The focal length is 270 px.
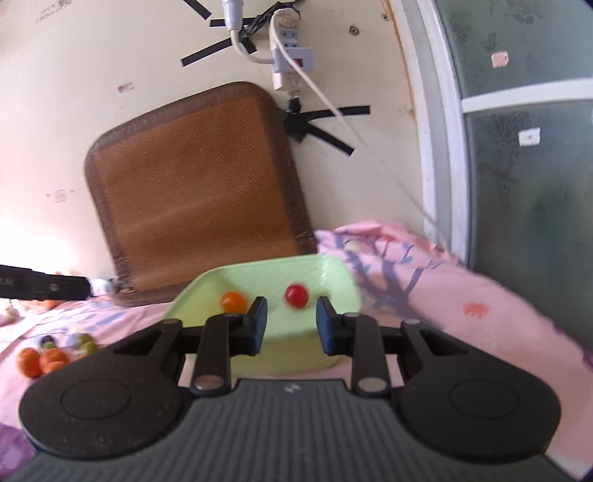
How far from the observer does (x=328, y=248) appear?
0.45 meters

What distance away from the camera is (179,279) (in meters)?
0.44

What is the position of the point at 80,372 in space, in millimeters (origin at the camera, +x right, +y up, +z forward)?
(-53, -34, 49)

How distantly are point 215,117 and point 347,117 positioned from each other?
232 mm

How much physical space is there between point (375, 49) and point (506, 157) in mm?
323

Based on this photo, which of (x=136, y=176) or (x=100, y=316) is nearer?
(x=100, y=316)

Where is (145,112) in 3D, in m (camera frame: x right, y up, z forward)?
(-0.258, 0.224, 0.411)

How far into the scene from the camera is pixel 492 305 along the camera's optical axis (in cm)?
22.7

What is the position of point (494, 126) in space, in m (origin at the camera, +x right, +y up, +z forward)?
(0.296, 0.160, 0.294)

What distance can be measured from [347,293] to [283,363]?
0.08 metres

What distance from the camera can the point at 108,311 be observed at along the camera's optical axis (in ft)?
1.19

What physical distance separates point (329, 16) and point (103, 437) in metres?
0.61

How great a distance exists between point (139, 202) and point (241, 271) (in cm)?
24.9

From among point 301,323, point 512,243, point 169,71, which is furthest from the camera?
point 169,71

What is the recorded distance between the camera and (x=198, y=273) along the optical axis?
0.45m

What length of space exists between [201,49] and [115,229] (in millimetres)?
367

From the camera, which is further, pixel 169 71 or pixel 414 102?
pixel 414 102

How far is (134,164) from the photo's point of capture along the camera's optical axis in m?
0.42

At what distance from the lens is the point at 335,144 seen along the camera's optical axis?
1.535 ft

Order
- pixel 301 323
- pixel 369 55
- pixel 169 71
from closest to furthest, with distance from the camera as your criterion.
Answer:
1. pixel 301 323
2. pixel 169 71
3. pixel 369 55

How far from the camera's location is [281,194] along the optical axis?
1.488ft

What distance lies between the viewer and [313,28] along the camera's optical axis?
16.14 inches

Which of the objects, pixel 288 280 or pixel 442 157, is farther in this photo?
pixel 442 157
